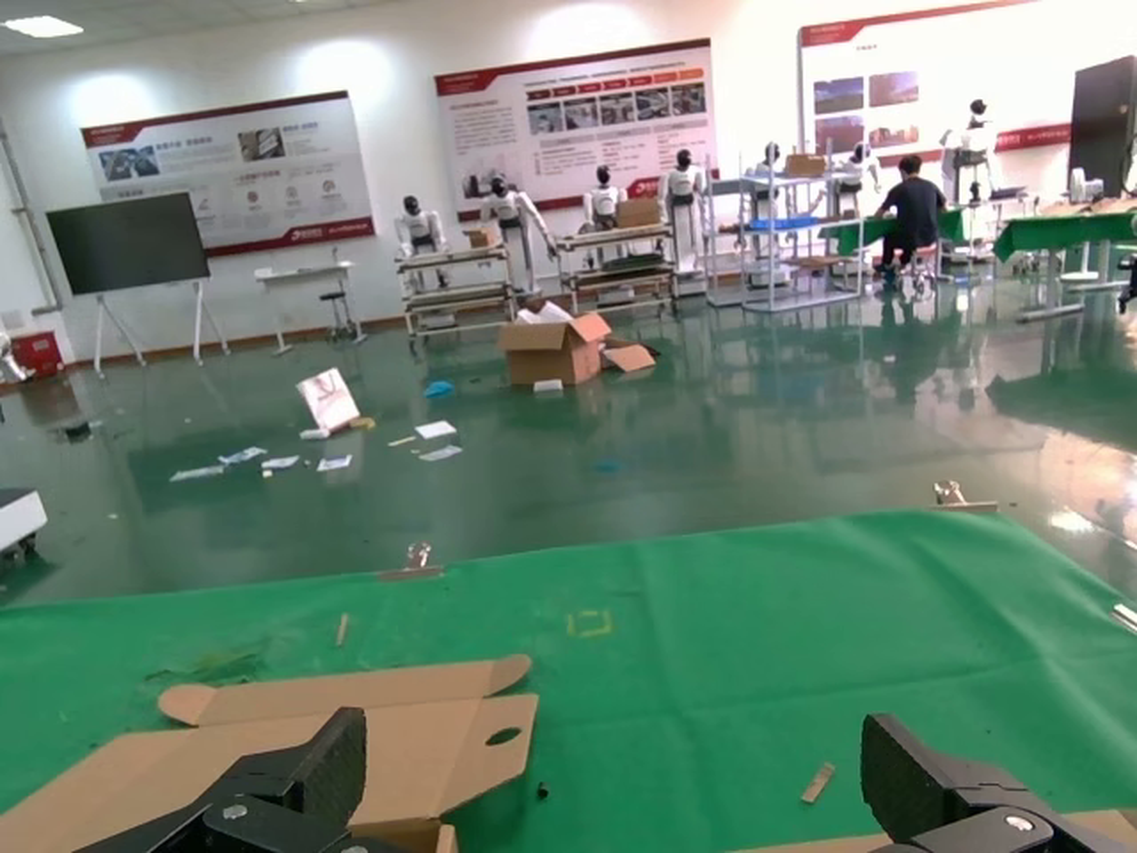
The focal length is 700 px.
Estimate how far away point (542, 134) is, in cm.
631.0
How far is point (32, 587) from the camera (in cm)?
271.3
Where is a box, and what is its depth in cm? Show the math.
Position in the image: (542, 350)
Endpoints: (507, 359), (598, 346)
Span in pixels = sqrt((598 - 507)^2 + (359 - 346)^2) = 92 px
Physical span: about 58.8 cm
Depth = focal length * physical span / span in pixels = 700 * 58.8 / 92 = 447.4 cm
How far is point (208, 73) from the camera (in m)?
5.849
